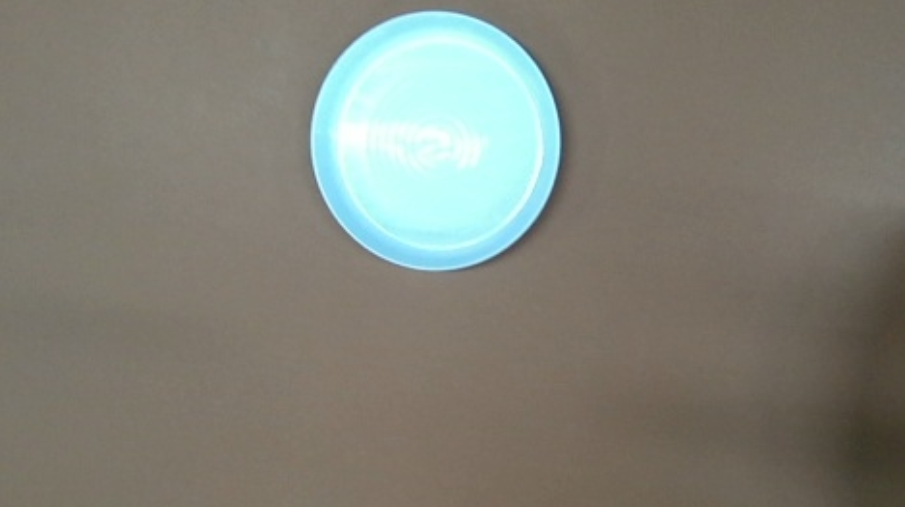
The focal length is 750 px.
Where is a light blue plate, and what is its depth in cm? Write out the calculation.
Location: (435, 120)
Edge pixels: (436, 12), (436, 268)
Span in pixels = 268 − 12 = 256 px
Physical span ≈ 18.4 cm
Distance from the camera = focal length × physical span / span in pixels = 750 × 18.4 / 256 = 53.9 cm
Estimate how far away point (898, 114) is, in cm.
53.1
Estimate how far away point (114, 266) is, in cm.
60.8
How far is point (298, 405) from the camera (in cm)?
61.5
